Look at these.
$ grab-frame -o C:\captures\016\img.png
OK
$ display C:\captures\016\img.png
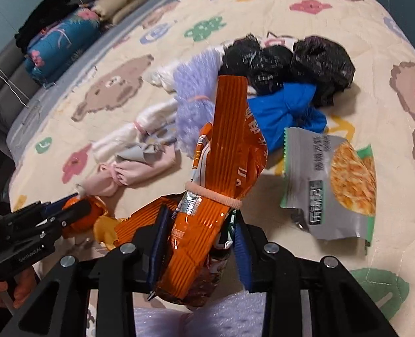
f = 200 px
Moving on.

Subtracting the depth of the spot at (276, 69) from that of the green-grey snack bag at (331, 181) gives -74 millimetres.
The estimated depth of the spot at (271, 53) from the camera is 174 millimetres.
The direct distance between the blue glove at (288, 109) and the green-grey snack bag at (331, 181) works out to 76 millimetres.
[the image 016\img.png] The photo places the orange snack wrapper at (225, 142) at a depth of 89 millimetres.
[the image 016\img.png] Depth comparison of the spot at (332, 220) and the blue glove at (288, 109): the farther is the blue glove at (288, 109).
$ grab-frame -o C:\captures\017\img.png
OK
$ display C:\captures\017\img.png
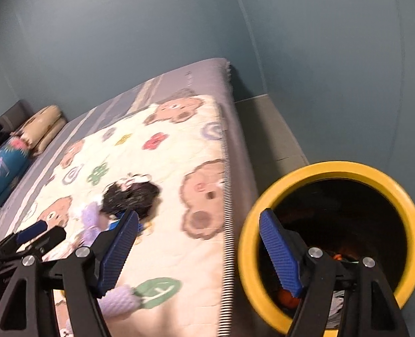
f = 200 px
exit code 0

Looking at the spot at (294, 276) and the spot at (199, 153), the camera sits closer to the spot at (294, 276).
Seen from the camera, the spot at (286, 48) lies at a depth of 760 millimetres.
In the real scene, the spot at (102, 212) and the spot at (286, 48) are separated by 954 millimetres, point to point.
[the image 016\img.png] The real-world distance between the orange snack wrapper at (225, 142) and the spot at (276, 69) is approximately 129 millimetres.
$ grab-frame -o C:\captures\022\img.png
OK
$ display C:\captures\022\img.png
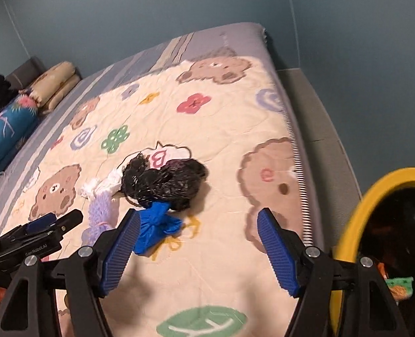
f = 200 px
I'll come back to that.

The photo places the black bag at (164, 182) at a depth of 278 millimetres.
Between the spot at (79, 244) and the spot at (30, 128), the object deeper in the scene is the spot at (30, 128).
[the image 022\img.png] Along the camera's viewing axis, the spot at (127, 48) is 1466 millimetres out.
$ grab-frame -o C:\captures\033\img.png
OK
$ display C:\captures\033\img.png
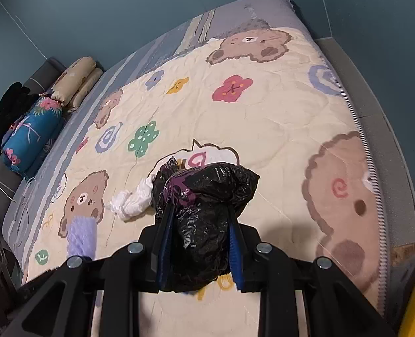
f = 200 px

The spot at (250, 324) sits 156 millimetres from the camera.
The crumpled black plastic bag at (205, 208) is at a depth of 109 millimetres.
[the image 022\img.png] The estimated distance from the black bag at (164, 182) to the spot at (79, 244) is 227 millimetres.
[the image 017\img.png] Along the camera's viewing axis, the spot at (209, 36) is 1380 millimetres out.
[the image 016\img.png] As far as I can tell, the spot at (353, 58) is 170 millimetres from the camera.
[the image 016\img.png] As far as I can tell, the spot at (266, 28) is 272 millimetres from the camera.
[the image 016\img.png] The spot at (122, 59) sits 462 millimetres from the camera.
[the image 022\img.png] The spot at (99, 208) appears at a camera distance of 312 millimetres.
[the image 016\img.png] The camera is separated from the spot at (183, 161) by 202 millimetres.
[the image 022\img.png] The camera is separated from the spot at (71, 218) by 192 millimetres.
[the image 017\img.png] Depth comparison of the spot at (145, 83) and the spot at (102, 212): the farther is the spot at (145, 83).
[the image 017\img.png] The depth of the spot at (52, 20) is 1099 millimetres.
